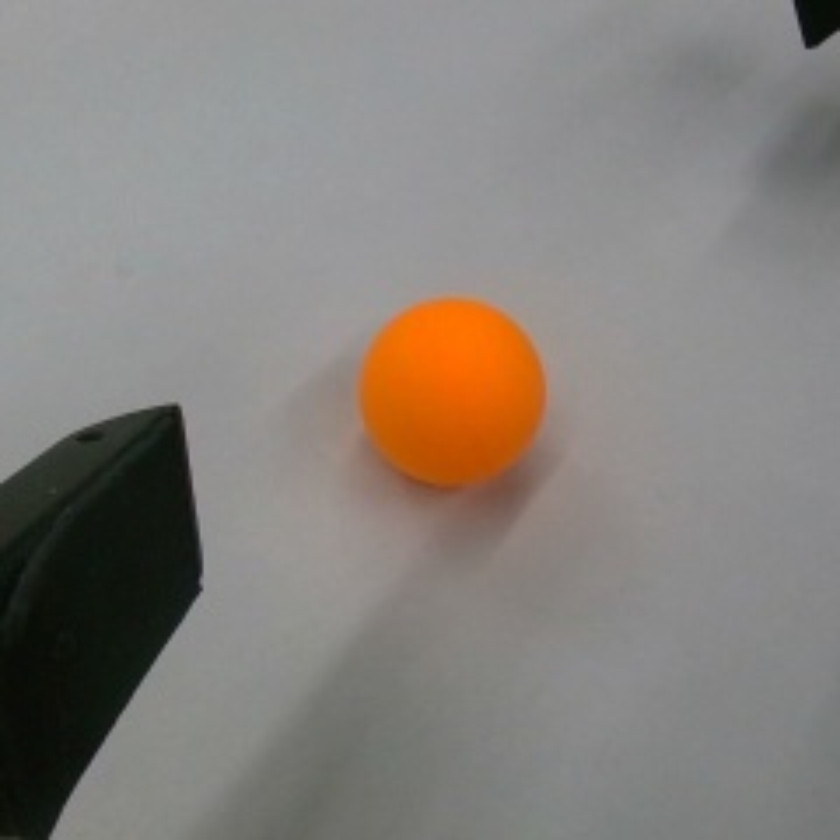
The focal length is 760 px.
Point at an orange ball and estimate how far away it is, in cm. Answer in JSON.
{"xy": [453, 386], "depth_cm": 15.0}
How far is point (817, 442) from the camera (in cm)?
20.3
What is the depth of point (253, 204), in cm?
21.5
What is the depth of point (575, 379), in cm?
20.1
